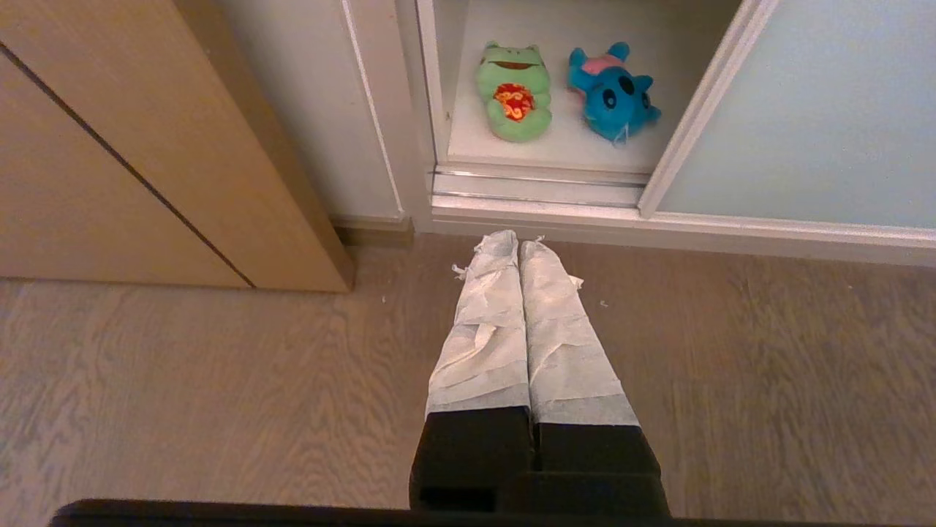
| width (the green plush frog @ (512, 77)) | 11 cm. |
